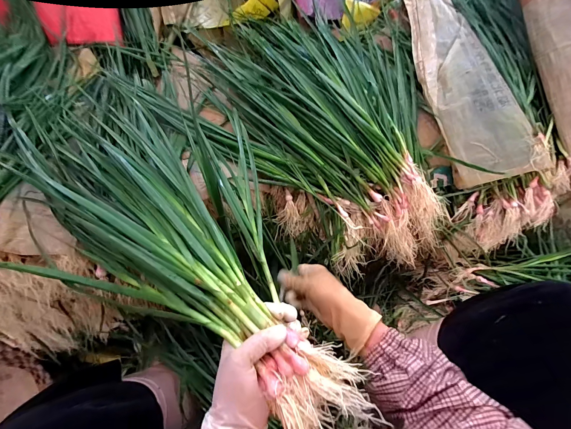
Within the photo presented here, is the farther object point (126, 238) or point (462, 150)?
point (462, 150)

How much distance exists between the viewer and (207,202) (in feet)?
1.660

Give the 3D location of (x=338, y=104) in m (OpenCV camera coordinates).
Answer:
(0.106, -0.218, 0.559)

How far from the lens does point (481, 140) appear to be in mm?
573

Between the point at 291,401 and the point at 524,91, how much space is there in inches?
31.83

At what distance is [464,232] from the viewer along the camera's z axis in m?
0.612

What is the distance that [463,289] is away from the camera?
0.649 m

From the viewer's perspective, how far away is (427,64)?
1.974ft

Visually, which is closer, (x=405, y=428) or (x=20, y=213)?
(x=405, y=428)

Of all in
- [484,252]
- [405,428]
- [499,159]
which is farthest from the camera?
[484,252]

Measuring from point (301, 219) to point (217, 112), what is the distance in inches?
11.45

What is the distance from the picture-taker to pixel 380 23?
0.713 m

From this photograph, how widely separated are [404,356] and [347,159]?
1.177 feet

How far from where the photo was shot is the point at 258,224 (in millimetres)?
406

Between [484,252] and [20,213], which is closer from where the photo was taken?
[20,213]

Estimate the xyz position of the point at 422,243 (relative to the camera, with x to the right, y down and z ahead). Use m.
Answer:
(0.289, 0.060, 0.591)

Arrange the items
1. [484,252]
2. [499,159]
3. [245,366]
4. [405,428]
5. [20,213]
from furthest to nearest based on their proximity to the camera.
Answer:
1. [484,252]
2. [499,159]
3. [20,213]
4. [405,428]
5. [245,366]

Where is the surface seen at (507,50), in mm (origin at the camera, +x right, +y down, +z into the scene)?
(564, -415, 713)

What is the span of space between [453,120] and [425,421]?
0.535 m

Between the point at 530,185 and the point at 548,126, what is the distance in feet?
0.620

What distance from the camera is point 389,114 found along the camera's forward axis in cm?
57.7

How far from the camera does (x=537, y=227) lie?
0.584m

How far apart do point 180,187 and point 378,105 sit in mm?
410
